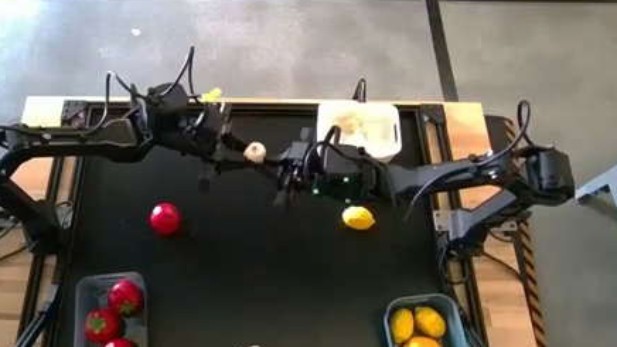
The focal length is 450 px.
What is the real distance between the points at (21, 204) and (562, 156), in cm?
90.4
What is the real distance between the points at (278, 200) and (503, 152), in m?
0.362
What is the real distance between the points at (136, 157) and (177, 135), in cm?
8.5
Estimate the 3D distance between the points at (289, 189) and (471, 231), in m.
0.377
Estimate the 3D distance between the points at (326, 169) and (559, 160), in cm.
35.7
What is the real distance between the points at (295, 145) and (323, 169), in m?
0.072
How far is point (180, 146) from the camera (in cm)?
83.4
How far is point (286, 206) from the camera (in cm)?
79.7
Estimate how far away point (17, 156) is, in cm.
69.2
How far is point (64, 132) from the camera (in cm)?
74.0
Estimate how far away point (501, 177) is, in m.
0.673
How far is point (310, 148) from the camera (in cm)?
78.9
